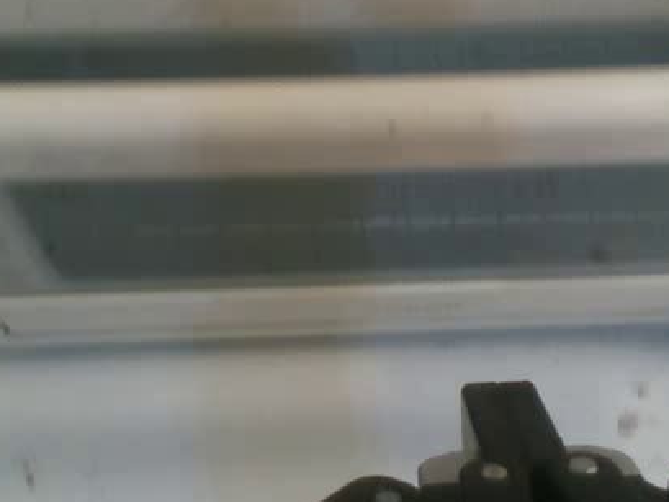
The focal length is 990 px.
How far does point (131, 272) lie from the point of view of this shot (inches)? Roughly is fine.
About 17 in.
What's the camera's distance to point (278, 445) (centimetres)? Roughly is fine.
It's roughly 49 cm from the lens.
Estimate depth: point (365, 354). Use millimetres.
The depth is 511 mm.
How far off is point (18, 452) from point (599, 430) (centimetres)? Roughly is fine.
Looks like 29 cm.
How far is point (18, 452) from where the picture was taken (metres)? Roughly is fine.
I'd say 0.48 m.
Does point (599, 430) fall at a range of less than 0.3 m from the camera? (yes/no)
no
